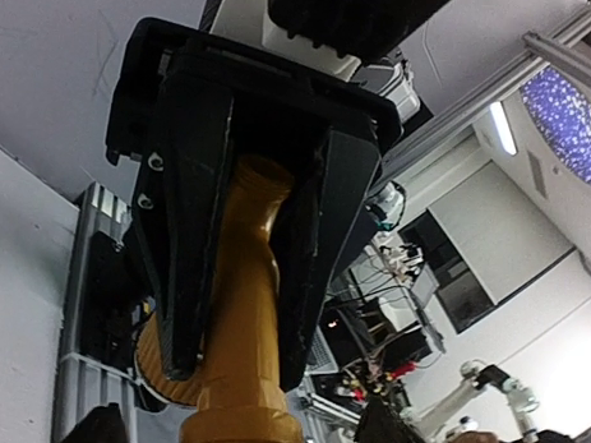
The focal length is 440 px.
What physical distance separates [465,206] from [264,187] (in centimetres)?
585.8

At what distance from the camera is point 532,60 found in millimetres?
653

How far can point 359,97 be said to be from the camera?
15.3 cm

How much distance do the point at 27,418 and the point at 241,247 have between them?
350 mm

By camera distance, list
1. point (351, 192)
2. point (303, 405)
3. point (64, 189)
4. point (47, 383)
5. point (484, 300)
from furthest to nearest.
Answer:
point (484, 300), point (303, 405), point (64, 189), point (47, 383), point (351, 192)

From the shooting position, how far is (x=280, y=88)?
0.435ft

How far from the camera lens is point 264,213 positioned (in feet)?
0.440

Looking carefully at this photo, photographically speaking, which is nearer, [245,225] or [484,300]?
[245,225]

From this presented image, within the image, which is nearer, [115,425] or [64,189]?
[115,425]

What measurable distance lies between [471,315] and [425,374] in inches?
34.38

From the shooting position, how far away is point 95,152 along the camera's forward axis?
1.890 feet

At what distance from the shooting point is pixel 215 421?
0.255 feet

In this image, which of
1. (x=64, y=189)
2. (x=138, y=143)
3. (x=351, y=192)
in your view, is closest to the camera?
(x=351, y=192)

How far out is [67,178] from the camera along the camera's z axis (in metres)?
0.583

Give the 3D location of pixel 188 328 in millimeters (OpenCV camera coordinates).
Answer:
(-25, 26, 99)

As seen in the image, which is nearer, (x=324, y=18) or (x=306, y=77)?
(x=324, y=18)

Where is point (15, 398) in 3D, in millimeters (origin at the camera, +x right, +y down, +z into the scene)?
(-254, 169, 321)

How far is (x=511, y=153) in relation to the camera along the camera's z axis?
481.7cm

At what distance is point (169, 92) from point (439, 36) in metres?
0.608

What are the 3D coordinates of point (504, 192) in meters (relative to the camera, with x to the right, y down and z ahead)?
(2.794, -0.365, 5.340)

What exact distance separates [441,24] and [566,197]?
14.087 feet

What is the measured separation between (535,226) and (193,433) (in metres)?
5.656

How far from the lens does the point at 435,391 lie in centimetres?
451.5
